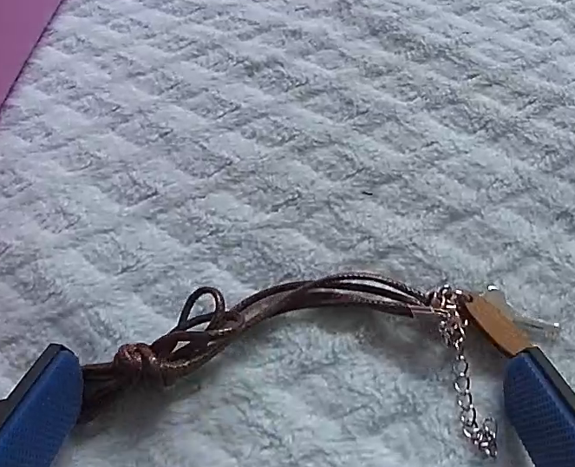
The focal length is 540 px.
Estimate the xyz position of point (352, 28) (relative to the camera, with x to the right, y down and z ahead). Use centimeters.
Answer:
(2.3, -7.1, 17.5)

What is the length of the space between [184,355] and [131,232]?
0.129 ft

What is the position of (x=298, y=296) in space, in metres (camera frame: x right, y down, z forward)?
(0.003, 0.015, 0.123)

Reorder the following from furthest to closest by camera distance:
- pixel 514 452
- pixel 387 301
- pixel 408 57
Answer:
pixel 408 57 → pixel 387 301 → pixel 514 452

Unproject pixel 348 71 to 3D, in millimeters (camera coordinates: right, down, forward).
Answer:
(19, -51, 163)

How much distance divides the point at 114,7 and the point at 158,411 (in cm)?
15.4

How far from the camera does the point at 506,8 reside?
18.2cm

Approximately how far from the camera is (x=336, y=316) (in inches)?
4.79

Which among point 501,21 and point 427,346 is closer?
point 427,346

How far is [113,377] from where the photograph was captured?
0.368 feet

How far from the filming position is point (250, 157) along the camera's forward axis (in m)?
0.15

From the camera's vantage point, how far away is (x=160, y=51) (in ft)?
0.57

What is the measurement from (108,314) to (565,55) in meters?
0.17

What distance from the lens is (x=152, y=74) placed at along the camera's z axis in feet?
0.55

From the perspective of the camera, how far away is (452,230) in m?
0.13

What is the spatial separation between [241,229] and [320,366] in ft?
0.14

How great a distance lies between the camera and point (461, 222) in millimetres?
135

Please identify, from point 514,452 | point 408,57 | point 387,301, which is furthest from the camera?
point 408,57

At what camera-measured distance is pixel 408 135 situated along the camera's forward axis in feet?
0.49

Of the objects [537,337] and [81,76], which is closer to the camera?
[537,337]

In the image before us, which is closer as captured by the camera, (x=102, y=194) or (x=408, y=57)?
(x=102, y=194)

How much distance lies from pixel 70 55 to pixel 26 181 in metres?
0.06

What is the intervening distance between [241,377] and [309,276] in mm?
29
